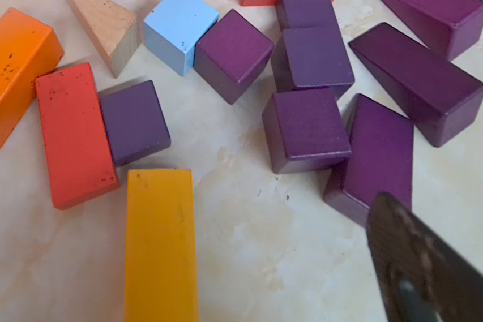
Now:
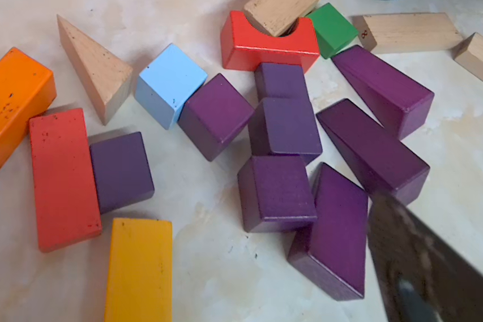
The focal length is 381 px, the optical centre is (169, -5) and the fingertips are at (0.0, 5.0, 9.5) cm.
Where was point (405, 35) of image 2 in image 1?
out of view
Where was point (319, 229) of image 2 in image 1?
[355, 164]
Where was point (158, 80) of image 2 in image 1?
[163, 23]
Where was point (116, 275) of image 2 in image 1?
[135, 229]
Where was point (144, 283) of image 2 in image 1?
[164, 233]
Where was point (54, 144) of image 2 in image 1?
[61, 101]
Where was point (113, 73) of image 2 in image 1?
[115, 22]
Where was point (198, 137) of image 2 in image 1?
[215, 79]
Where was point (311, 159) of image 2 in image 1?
[343, 91]
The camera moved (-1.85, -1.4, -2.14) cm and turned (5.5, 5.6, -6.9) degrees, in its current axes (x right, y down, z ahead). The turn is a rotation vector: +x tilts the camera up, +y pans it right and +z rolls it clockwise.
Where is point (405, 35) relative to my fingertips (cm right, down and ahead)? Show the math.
In image 1: out of view, so can't triangulate
Estimated depth ≈ 28.4 cm
Right of the camera = (x - centre x) × depth / focal length = (405 - 169) × 28.4 / 381 = 17.6 cm
Down from the camera = (y - centre y) × depth / focal length = (35 - (-5)) × 28.4 / 381 = 3.0 cm
From the fingertips = (right, down, depth) - fingertips = (17.6, 3.0, 28.4) - (0.0, 5.0, 9.5) = (17.6, -2.0, 18.9) cm
Is that point where the fingertips would close? no
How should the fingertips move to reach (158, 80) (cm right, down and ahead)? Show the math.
In image 1: (163, 23)
Lens distortion: small
Corrected for the turn = (163, 23) rotated by (-5.5, -5.6, 6.9) degrees = (120, 57)
Parallax in x = 120 - 158 = -38 px
Pixels from centre = 120 - 169 = -49 px
Depth = (focal length × move right - pixels from centre × move ahead) / parallax = (381 × (-1.85) - (-49) × (-2.14)) / (-38) = (-704.85 - 104.86) / (-38) = -809.71 / (-38) = 21.3 cm
Right of the camera ≈ -0.6 cm
Down from the camera ≈ 4.5 cm
From the fingertips = (right, down, depth) - fingertips = (-0.6, 4.5, 21.3) - (0.0, 5.0, 9.5) = (-0.6, -0.5, 11.8) cm
Is that point where the fingertips would close? no
